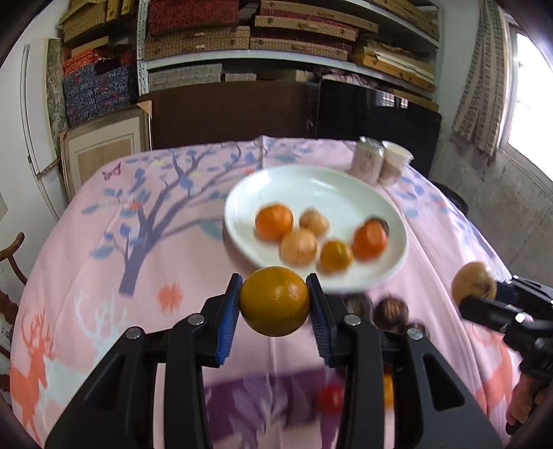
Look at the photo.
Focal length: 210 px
What is the distance between the camera and the matt printed pink cloth at x=104, y=242?
=> 0.247 meters
Between pixel x=206, y=59 and pixel x=192, y=343, which is at greater depth?
=> Pixel x=206, y=59
What's the depth to pixel x=339, y=181?
=> 0.365 meters
Could you figure out which of pixel x=216, y=96 and pixel x=437, y=347 is farther away?
=> Pixel x=216, y=96
Depth estimate for pixel x=150, y=208, please.
=> 0.309 meters
Along the viewing direction, how far away is pixel x=353, y=305?
=> 0.190 meters
Using depth, how far is pixel x=150, y=208 from the matt printed pink cloth at x=104, y=242?
=> 0.099 meters
